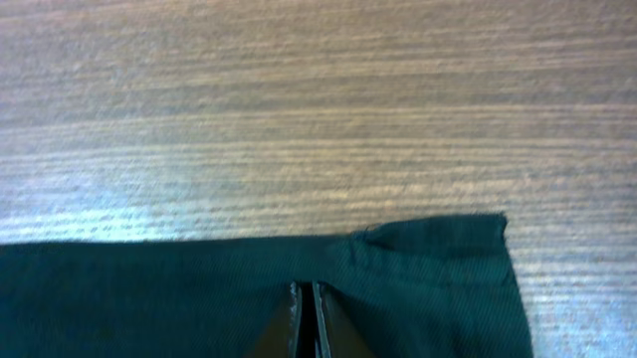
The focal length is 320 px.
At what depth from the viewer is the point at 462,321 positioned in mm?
95

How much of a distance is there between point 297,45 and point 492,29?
78 mm

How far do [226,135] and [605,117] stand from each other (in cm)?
13.4

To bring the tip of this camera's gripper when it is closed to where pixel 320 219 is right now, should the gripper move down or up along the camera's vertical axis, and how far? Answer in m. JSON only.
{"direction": "up", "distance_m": 0.021}

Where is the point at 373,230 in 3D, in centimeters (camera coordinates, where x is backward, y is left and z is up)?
(-10.6, -1.9, -1.7)

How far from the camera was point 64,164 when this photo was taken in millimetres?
129

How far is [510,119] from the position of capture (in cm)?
11.3

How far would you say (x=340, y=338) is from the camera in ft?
0.199

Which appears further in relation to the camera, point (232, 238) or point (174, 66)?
point (174, 66)

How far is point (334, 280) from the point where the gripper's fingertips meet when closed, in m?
0.010

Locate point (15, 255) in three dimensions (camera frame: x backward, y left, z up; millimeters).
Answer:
(-119, 111, -29)

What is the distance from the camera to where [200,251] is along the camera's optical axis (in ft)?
0.363

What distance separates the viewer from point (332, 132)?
0.119 meters

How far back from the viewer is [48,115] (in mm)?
138

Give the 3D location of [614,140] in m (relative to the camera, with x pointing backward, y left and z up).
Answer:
(-0.106, -0.100, 0.012)

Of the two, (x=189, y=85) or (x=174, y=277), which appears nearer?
(x=174, y=277)

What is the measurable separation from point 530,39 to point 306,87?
8.8 centimetres

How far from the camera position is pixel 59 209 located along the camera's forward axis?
122mm

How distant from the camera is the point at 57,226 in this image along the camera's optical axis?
0.394ft

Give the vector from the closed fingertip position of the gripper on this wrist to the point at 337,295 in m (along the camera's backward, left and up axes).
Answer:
(-0.007, -0.007, -0.002)

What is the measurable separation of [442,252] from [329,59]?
84 mm

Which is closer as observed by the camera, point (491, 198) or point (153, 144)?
point (491, 198)

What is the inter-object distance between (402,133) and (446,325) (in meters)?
0.064

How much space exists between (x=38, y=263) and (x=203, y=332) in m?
0.069

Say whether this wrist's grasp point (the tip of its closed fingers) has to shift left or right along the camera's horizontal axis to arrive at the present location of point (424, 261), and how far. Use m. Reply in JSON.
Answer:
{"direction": "right", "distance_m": 0.035}
